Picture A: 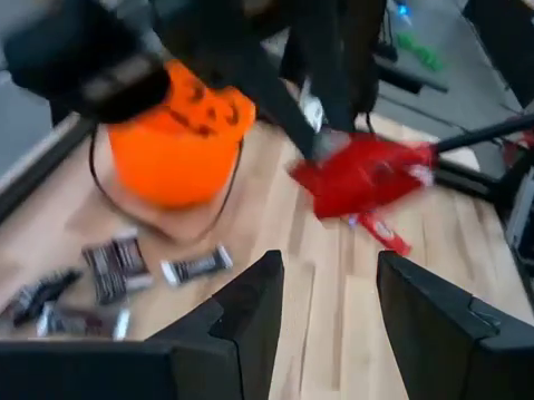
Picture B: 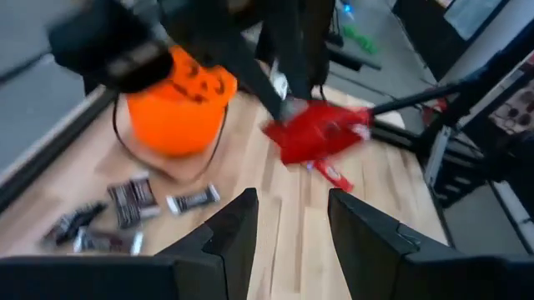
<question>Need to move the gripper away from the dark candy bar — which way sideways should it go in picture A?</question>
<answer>Right.</answer>
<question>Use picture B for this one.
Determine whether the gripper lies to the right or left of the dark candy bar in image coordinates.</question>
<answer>Right.</answer>
